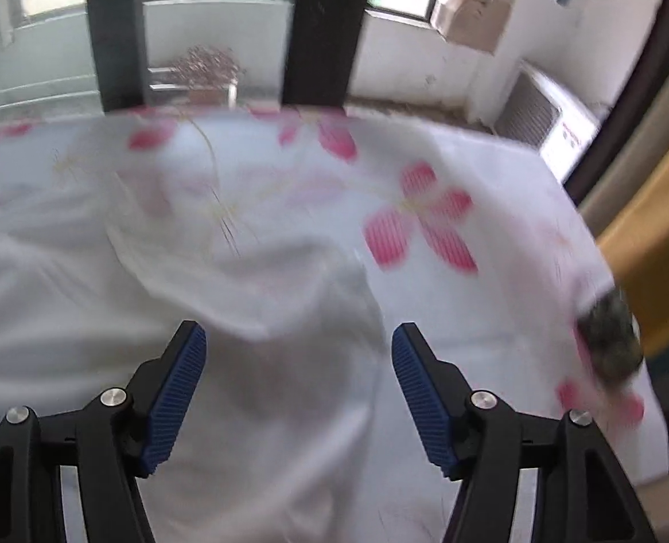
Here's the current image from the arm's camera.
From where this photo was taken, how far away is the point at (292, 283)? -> 198 millimeters
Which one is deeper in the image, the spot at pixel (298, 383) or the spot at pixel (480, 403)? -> The spot at pixel (298, 383)
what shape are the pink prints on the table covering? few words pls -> flowers with rounded petals
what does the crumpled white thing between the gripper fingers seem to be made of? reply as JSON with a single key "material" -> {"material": "fabric"}
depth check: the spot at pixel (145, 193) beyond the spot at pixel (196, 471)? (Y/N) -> Y
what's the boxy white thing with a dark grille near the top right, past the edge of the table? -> It looks like the outdoor unit of an air conditioner.
